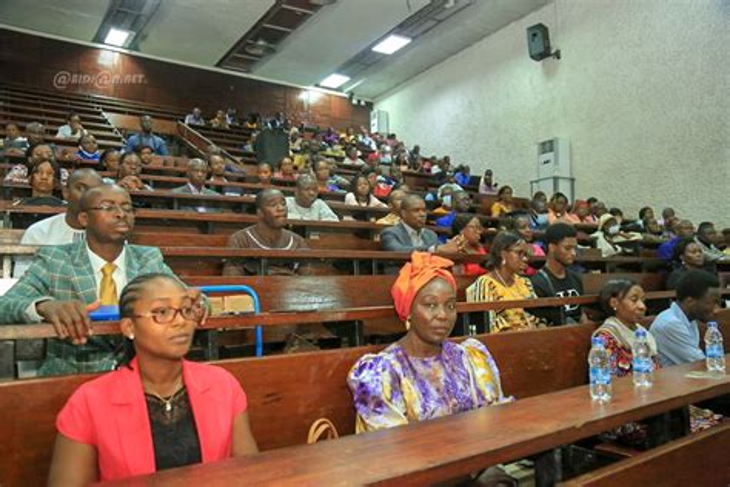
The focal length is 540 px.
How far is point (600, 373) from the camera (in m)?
1.60
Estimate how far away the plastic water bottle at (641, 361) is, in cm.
169.0
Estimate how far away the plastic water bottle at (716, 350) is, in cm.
178.1
